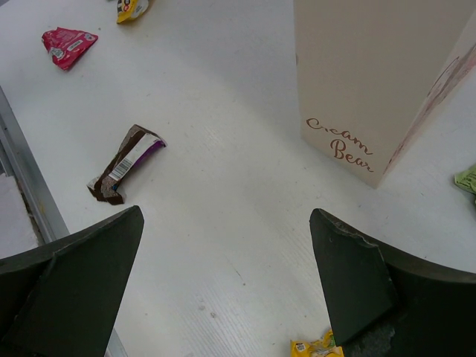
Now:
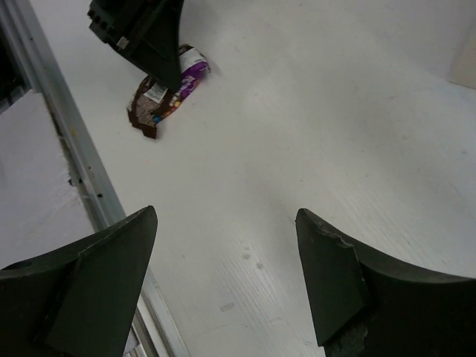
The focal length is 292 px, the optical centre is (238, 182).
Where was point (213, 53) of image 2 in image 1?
[167, 139]
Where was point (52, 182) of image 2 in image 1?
hidden
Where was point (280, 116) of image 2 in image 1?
[222, 186]
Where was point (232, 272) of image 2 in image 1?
[190, 324]
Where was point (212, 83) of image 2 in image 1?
[167, 162]
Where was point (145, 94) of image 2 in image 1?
[109, 175]
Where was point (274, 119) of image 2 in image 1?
[218, 189]
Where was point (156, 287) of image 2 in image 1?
[121, 349]
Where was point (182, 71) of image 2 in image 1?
[142, 151]
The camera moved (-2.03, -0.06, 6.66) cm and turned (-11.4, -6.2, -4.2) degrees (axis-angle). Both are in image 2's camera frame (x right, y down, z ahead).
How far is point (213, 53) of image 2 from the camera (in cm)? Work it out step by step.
Match in image 1: (167, 139)
Lens distortion: small
With the camera's turn undone = (167, 139) rotated by (11.4, 6.2, 4.2) degrees = (203, 74)
Disparity in y = 74 - 53 = 21 px
Pixels from centre = 74 - 182 = -108 px
Depth = (focal length * move down - pixels from centre * move ahead) / disparity = (292 * (-0.06) - (-108) * 6.66) / 21 = (-17.52 - (-719.28)) / 21 = 701.76 / 21 = 33.4 cm
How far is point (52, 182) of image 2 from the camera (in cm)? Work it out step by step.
Match in image 1: hidden, so can't triangulate
Estimated depth: about 36.9 cm
